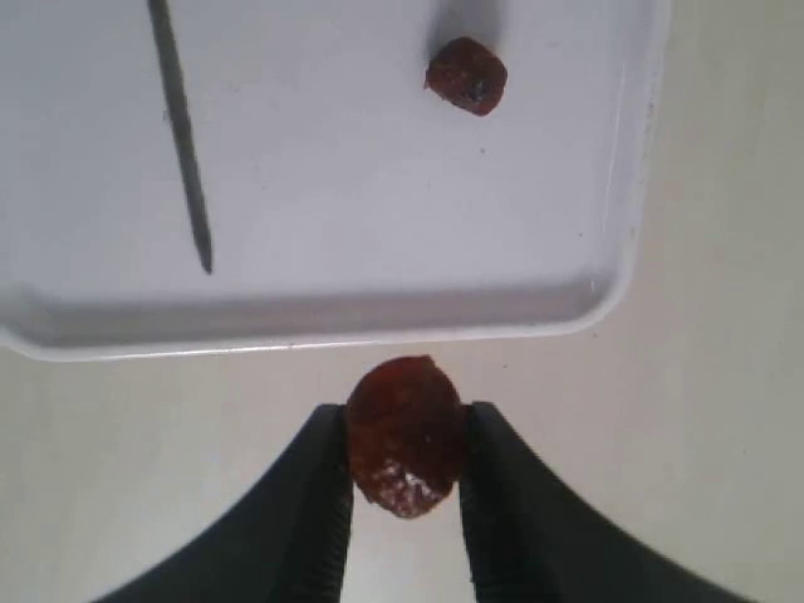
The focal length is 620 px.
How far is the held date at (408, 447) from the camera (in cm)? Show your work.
Real span ≈ 2.9 cm
Edges: (397, 358), (417, 517)
Apparent span = √((417 - 397)² + (517 - 358)²) = 160 px
Distance = focal length × real span / apparent span = 620 × 2.9 / 160 = 11.2 cm
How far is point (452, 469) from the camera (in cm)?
11.1
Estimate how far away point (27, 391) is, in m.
0.25
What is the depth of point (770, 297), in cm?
29.4
